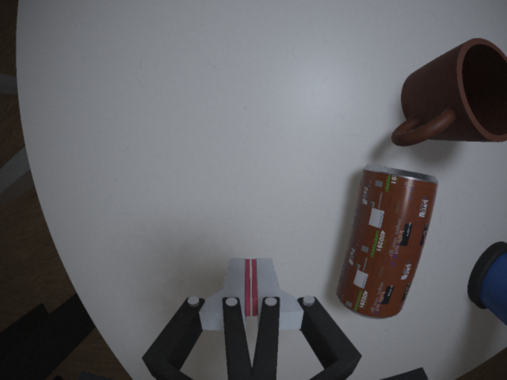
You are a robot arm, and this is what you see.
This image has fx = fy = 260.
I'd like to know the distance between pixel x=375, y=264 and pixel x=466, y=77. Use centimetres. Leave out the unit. 18.9
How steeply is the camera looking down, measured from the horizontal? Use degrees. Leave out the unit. 79
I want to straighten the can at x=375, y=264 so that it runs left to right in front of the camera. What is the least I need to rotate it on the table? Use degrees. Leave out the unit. 83
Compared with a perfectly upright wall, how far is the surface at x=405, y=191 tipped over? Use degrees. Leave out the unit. 72
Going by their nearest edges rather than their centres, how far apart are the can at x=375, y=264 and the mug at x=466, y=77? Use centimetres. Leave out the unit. 1.7
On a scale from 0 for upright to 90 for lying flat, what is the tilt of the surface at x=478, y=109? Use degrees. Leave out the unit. 1
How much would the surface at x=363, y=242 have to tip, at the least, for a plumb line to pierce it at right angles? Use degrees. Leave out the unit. 61
